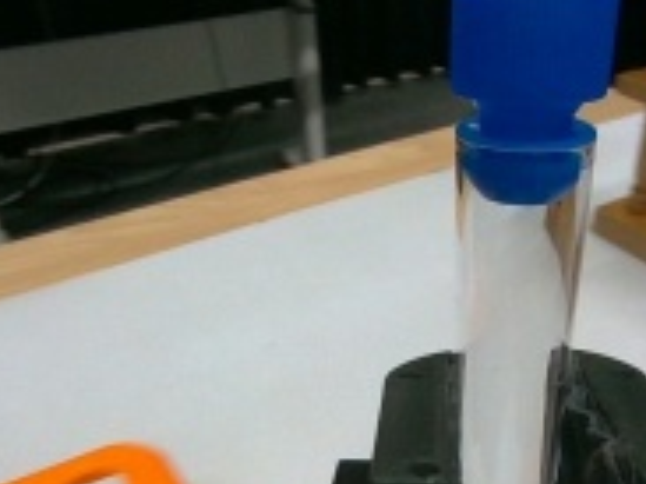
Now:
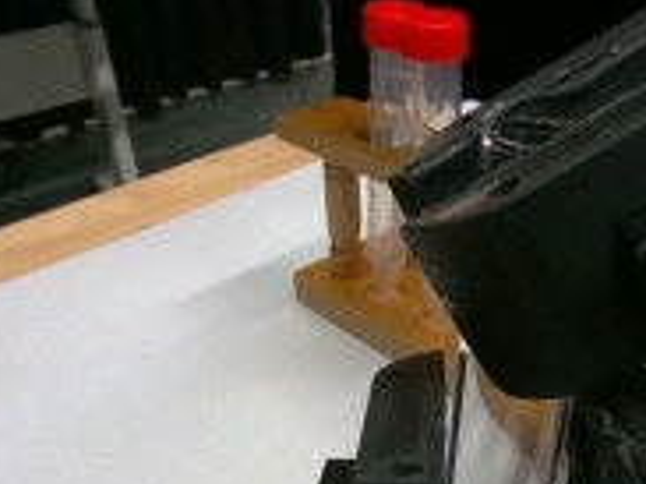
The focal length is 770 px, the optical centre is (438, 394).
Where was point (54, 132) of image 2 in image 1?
[249, 108]
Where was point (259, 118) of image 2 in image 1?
[435, 108]
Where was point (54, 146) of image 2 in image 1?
[247, 121]
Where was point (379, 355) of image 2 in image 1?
out of view
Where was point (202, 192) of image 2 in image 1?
hidden
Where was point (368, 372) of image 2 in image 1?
out of view
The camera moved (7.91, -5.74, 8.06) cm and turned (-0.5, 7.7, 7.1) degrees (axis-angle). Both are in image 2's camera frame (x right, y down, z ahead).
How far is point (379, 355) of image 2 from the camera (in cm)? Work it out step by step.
Same point in image 1: out of view, so can't triangulate
Depth: about 32.2 cm
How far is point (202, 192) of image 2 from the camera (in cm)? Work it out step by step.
Same point in image 1: hidden, so can't triangulate
Depth: about 48.3 cm
